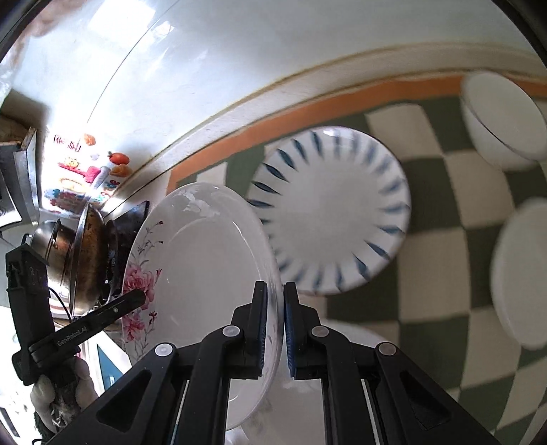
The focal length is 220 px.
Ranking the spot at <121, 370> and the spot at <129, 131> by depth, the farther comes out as the spot at <121, 370>.
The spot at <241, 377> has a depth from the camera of 2.4 inches.
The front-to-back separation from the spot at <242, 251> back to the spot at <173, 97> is 5.7 inches.
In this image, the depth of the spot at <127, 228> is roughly 20.6 inches.
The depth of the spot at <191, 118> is 13.4 inches.
